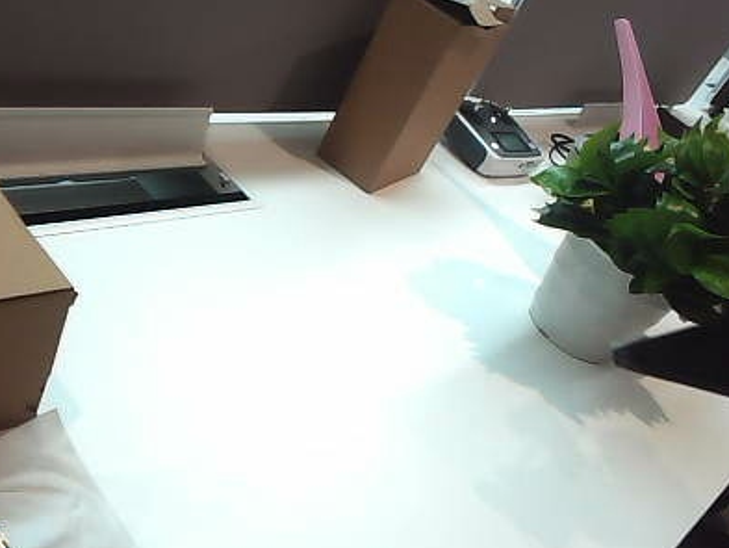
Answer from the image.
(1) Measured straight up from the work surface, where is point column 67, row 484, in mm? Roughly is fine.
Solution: approx. 62 mm
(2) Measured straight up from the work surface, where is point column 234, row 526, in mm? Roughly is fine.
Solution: approx. 0 mm
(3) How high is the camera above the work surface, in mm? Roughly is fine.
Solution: approx. 454 mm
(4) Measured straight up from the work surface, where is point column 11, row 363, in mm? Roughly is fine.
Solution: approx. 128 mm
